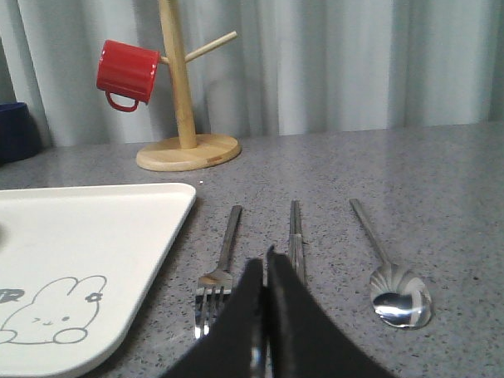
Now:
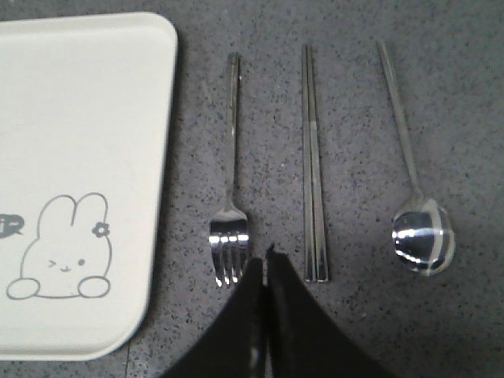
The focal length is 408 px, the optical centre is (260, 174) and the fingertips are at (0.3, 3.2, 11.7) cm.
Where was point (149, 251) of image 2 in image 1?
[132, 307]
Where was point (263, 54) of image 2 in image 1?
[261, 206]
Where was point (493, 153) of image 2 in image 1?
[456, 253]
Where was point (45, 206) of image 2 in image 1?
[48, 284]
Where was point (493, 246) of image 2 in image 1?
[470, 308]
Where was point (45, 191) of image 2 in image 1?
[53, 275]
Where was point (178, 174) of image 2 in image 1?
[176, 266]
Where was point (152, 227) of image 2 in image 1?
[141, 292]
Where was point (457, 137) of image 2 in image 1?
[422, 245]
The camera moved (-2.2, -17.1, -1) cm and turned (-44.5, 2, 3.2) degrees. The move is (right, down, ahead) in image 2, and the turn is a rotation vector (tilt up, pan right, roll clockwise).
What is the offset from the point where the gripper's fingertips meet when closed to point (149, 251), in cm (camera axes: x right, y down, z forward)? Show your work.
Match in image 1: (132, 307)
Lens distortion: small
Corrected for the turn = (132, 307) rotated by (44.5, -2, -3.2) degrees = (106, -21)
Shift in y = -21 - 251 = -272 px
Pixels from centre = -21 - 174 = -195 px
Depth = (focal length * move down - pixels from centre * move ahead) / shift = (408 * (-17.1) - (-195) * (-1)) / (-272) = (-6976.8 - 195) / (-272) = -7171.8 / (-272) = 26.4 cm
Right of the camera = (x - centre x) * depth / focal length = (149 - 260) * 26.4 / 408 = -7.2 cm
Down from the camera = (y - centre y) * depth / focal length = (251 - 174) * 26.4 / 408 = 5.0 cm
Offset = (right, down, depth) - fingertips = (-7.2, 5.0, 26.4) - (0.3, 3.2, 11.7) = (-7.5, 1.8, 14.7) cm
Is that point where the fingertips would close? no
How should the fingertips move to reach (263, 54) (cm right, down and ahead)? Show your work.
Match in image 1: (261, 206)
Lens distortion: small
Corrected for the turn = (261, 206) rotated by (44.5, -2, -3.2) degrees = (235, -168)
Shift in y = -168 - 54 = -222 px
Pixels from centre = -168 - 174 = -342 px
Depth = (focal length * move down - pixels from centre * move ahead) / shift = (408 * (-17.1) - (-342) * (-1)) / (-222) = (-6976.8 - 342) / (-222) = -7318.8 / (-222) = 33.0 cm
Right of the camera = (x - centre x) * depth / focal length = (263 - 260) * 33.0 / 408 = 0.2 cm
Down from the camera = (y - centre y) * depth / focal length = (54 - 174) * 33.0 / 408 = -9.7 cm
Offset = (right, down, depth) - fingertips = (0.2, -9.7, 33.0) - (0.3, 3.2, 11.7) = (-0.1, -12.9, 21.3) cm
Is that point where the fingertips would close? no
